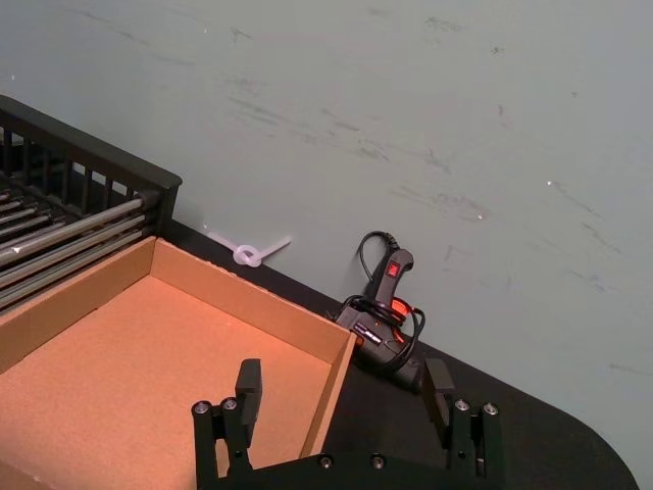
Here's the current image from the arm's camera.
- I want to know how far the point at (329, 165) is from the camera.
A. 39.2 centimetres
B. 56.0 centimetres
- A
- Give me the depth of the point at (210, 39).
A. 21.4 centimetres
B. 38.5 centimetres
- B
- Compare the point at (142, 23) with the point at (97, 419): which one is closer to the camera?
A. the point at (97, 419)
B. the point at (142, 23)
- A
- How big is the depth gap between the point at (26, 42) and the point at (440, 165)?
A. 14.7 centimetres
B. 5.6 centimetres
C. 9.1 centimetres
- C
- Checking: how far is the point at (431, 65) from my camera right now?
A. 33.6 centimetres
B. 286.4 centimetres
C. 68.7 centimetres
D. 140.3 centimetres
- A
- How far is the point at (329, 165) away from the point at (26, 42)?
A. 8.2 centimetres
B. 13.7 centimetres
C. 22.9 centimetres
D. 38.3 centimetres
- D
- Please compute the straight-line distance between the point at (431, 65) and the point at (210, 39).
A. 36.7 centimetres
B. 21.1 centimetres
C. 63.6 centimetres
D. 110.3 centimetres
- B
